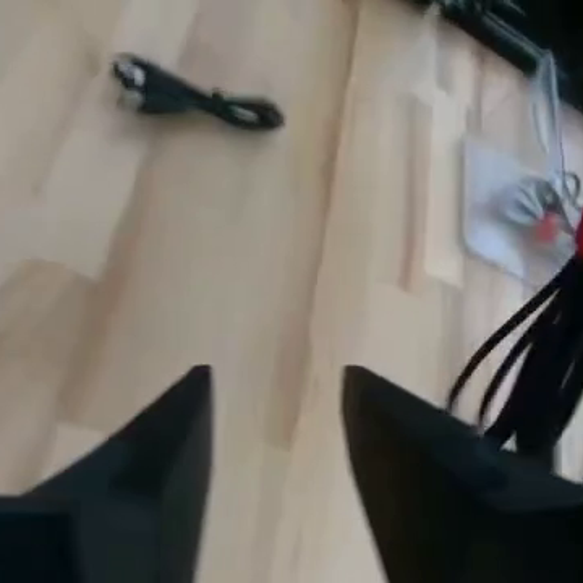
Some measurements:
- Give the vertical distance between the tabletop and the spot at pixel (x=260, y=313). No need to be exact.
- around 0 millimetres
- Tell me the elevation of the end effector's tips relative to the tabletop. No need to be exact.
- around 189 millimetres
